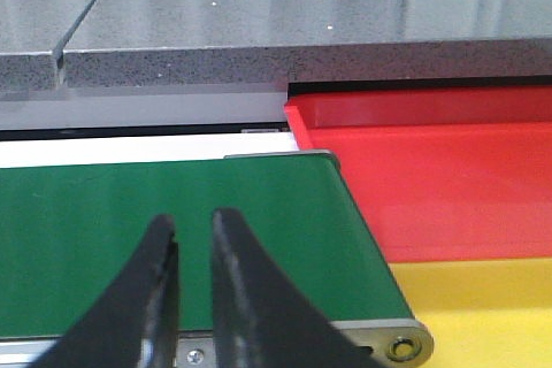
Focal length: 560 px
Q1. Gripper-frame vertical error to the yellow tray @ (x=491, y=314)? A rough figure will do.
A1. Down by 16 cm.

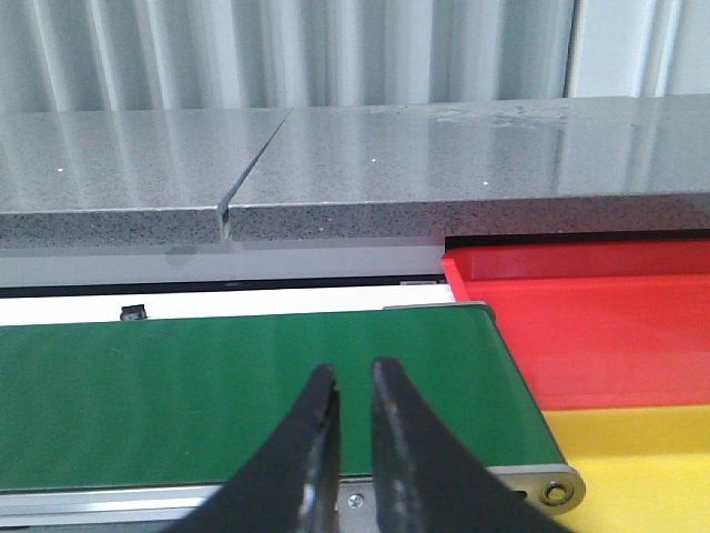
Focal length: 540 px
Q2. Gripper-frame vertical error to the yellow tray @ (x=641, y=458)? A rough figure will do.
A2. Down by 16 cm.

